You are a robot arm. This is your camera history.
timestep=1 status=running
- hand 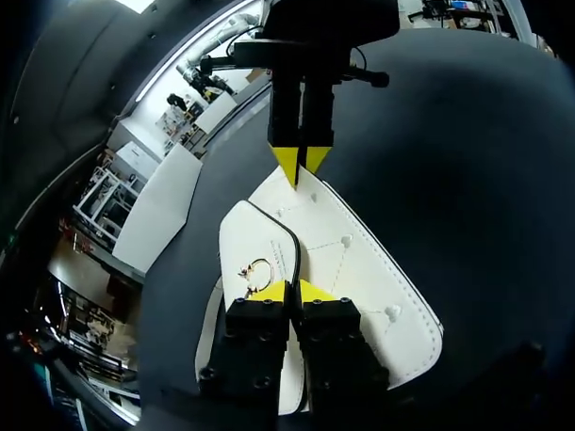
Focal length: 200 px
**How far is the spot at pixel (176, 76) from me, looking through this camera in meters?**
3.87 metres

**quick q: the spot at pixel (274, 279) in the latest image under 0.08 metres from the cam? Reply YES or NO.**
NO

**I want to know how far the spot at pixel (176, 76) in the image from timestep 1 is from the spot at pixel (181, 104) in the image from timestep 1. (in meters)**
0.91 metres

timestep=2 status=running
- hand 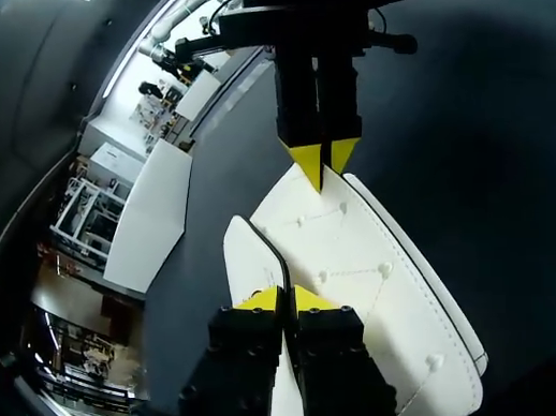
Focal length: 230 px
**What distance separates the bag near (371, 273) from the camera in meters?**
0.11 metres

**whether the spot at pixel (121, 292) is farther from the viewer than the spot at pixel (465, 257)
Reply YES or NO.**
YES

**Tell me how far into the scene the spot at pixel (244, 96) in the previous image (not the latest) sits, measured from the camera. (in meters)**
1.40 metres

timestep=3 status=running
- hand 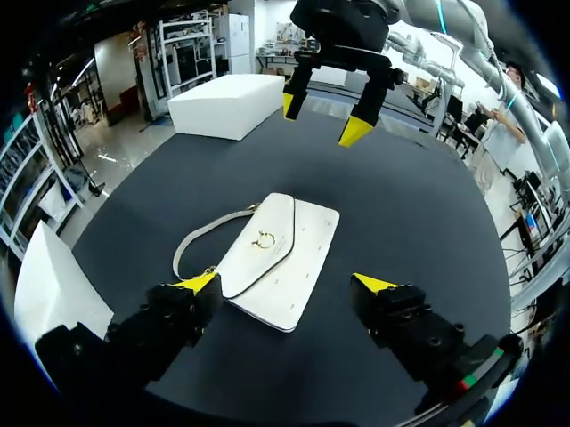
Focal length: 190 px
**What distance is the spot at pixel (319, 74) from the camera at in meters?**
1.23 metres

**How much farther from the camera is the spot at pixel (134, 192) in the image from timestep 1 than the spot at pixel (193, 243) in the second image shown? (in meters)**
3.19 metres

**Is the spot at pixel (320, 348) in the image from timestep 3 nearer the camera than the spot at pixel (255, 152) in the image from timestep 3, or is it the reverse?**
the spot at pixel (320, 348) in the image from timestep 3

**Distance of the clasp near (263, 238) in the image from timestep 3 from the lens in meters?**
0.27 metres

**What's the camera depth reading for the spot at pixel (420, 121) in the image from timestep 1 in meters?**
0.18 metres

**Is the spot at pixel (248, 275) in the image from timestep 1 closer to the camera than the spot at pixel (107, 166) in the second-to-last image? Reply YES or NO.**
YES

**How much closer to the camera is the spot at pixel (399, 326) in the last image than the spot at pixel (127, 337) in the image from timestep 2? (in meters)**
2.76 metres

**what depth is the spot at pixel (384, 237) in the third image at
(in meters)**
0.35 metres

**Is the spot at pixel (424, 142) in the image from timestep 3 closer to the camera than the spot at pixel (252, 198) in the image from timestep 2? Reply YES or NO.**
NO

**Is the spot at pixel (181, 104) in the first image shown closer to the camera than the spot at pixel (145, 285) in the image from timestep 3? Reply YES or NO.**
NO

